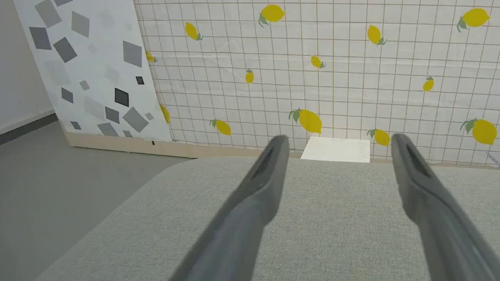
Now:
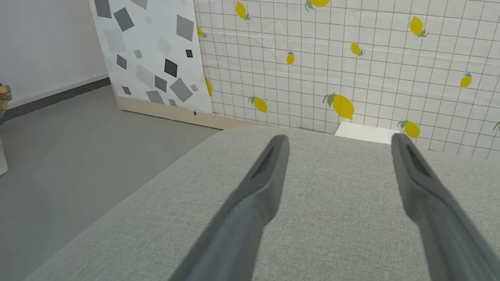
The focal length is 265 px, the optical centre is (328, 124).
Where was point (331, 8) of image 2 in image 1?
[286, 23]
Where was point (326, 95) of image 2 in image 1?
[291, 111]
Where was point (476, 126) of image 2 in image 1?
[443, 128]
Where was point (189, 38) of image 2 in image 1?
[138, 64]
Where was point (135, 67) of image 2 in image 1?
[82, 100]
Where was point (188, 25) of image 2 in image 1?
[136, 50]
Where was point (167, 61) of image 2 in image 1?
[116, 90]
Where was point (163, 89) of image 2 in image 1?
[116, 120]
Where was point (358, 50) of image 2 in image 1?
[319, 63]
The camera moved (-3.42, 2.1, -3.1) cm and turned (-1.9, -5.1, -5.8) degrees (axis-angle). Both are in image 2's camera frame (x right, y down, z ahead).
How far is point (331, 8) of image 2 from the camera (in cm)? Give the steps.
Match in image 1: (286, 23)
Lens distortion: small
With the camera's turn undone = (286, 23) rotated by (1.9, 5.1, 5.8) degrees = (320, 11)
Shift in x = 320 - 331 = -11 px
Pixels from centre = 320 - 328 = -8 px
Depth = (focal length × move right - pixels from centre × move ahead) / shift = (265 × (-3.42) - (-8) × (-3.1)) / (-11) = (-906.3 - 24.8) / (-11) = -931.1 / (-11) = 84.6 cm
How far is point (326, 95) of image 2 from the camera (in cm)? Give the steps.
Match in image 1: (291, 111)
Lens distortion: small
With the camera's turn undone = (291, 111) rotated by (1.9, 5.1, 5.8) degrees = (317, 100)
Shift in x = 317 - 326 = -9 px, too small to triangulate
Estimated depth ≈ 99.5 cm
